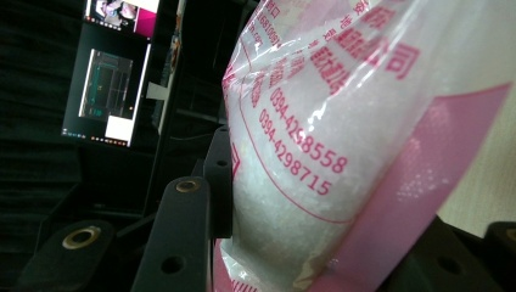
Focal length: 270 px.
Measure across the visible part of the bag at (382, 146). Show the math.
Real size: about 6.1 cm
Edges: (231, 146), (480, 146)
Size in pixels = 480 - 231 = 249 px
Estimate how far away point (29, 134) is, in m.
1.922
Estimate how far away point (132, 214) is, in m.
1.834
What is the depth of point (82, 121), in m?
1.706
